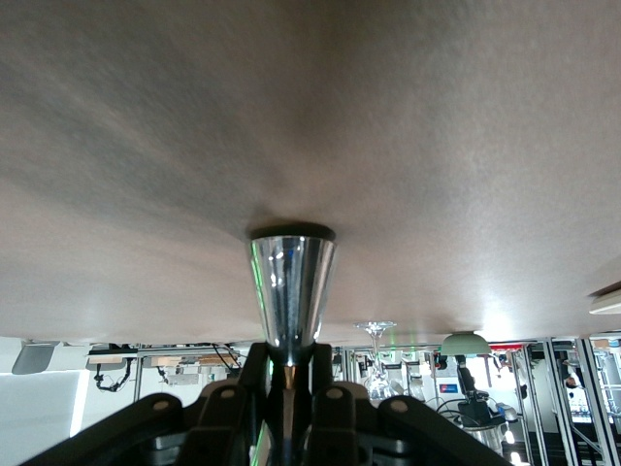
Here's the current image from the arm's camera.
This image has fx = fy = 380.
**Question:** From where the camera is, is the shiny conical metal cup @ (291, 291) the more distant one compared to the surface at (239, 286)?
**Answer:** No.

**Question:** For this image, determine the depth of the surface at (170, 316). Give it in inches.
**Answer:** 16.0 in.

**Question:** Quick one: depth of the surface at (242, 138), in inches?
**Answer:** 3.5 in.

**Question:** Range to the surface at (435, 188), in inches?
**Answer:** 4.6 in.

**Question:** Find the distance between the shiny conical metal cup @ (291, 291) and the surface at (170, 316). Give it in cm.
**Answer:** 31.4 cm.

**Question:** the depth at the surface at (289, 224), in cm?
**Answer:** 14.4 cm.

